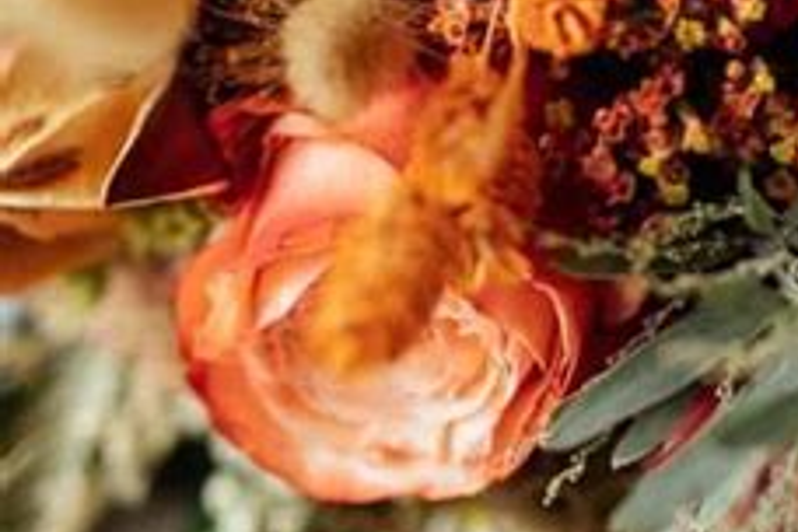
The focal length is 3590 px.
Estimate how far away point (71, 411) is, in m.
0.495
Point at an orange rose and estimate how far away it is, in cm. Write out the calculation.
Pixel: (397, 400)
Endpoints: (229, 222), (519, 463)
Span in pixels = sqrt((519 - 229)**2 + (463 - 222)**2) = 377 px
True span ~ 4.5 cm
Depth = focal length * true span / span in pixels = 3590 * 4.5 / 377 = 42.9 cm
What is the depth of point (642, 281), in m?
0.426
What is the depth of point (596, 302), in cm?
43.3
